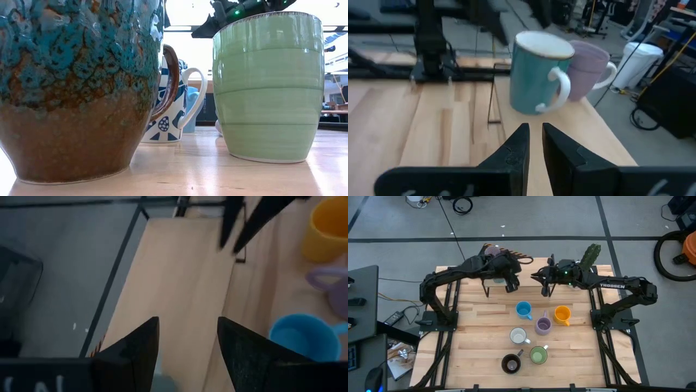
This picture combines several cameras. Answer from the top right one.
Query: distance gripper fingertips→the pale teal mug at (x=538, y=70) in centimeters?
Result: 15.5 cm.
